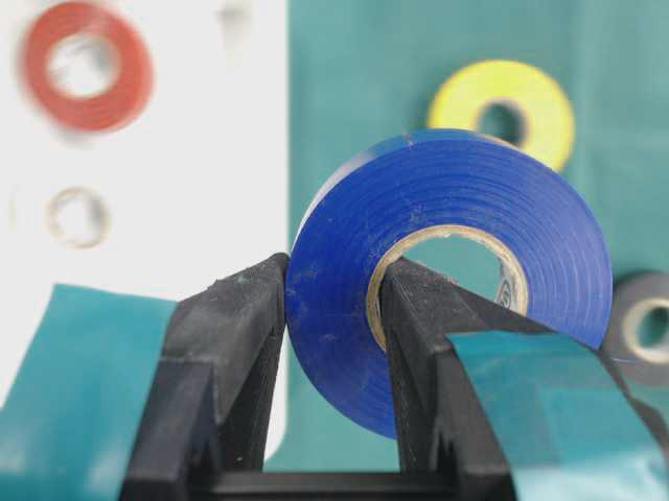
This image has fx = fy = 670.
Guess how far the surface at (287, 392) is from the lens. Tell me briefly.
The surface at (287, 392) sits about 16.6 inches away.
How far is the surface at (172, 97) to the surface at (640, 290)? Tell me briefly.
Somewhere around 11.8 inches.
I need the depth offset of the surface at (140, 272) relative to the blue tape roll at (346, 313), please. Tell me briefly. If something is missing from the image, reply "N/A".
Around 10.4 inches deeper.
